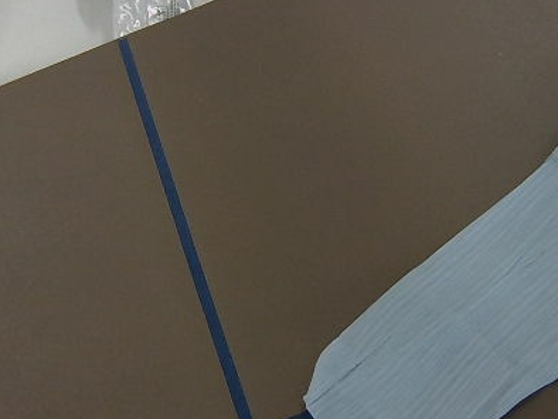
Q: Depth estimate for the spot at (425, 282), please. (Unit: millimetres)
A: Around 515 mm.
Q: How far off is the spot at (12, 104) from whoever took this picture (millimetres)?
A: Roughly 650 mm.
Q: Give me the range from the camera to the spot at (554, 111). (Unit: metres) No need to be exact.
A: It's roughly 0.55 m from the lens.
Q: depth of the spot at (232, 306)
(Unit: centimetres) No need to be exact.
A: About 54 cm.
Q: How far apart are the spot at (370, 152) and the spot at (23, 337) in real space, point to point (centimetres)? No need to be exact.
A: Around 33 cm.
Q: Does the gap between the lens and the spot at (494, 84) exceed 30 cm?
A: yes
